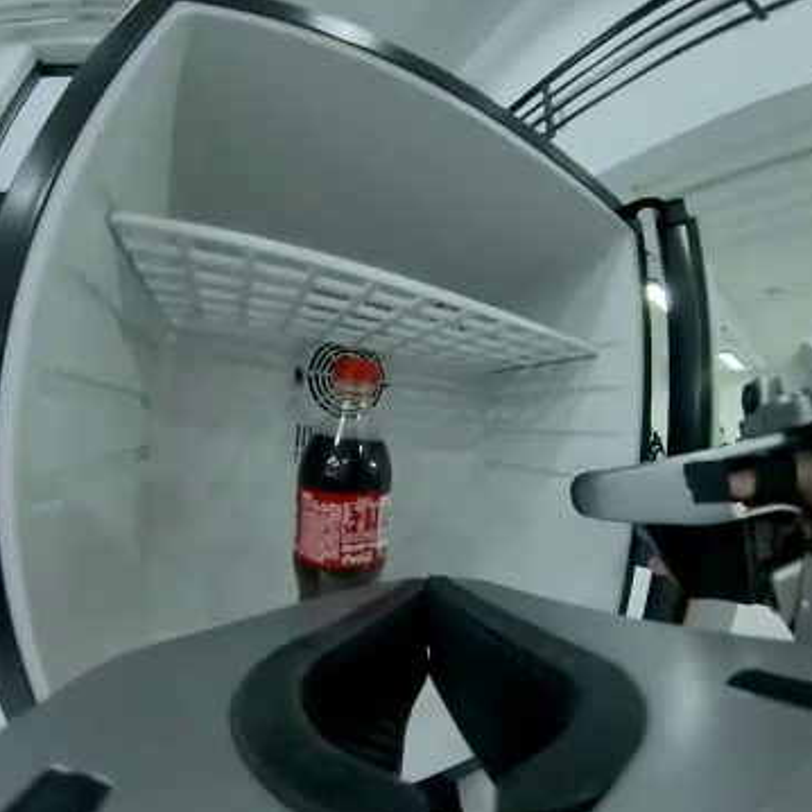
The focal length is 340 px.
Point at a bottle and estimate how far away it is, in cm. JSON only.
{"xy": [342, 498], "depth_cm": 19.4}
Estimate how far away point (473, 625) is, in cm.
8.3
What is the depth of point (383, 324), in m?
0.263
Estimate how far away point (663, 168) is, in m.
1.564
